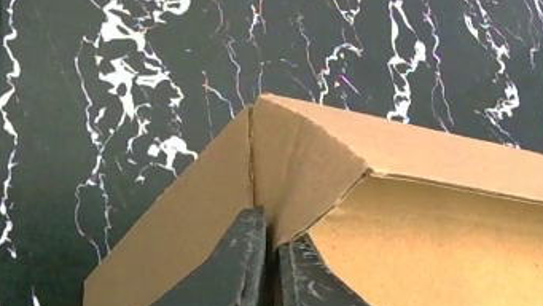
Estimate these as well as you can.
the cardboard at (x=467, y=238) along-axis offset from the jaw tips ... 1.7 centimeters
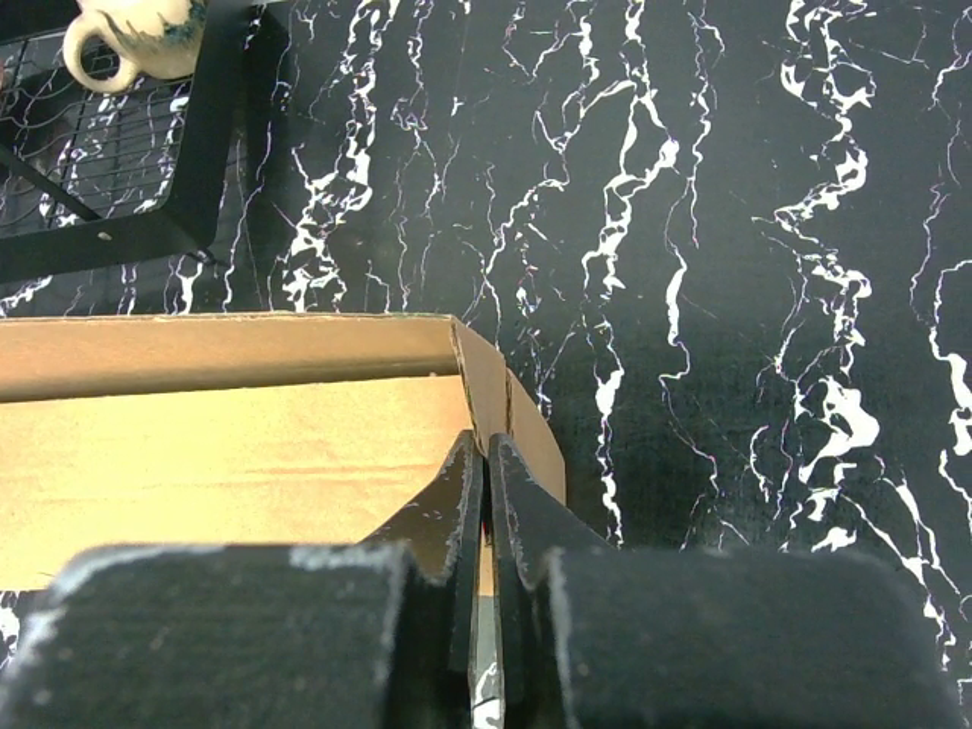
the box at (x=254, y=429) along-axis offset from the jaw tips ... 2.4 centimeters
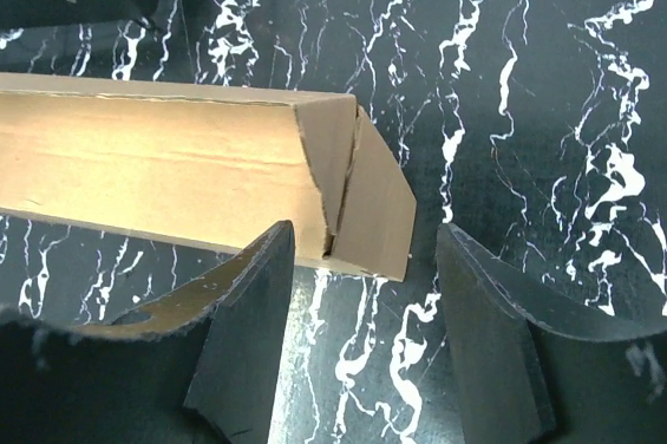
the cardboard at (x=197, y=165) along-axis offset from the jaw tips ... 3.7 centimeters
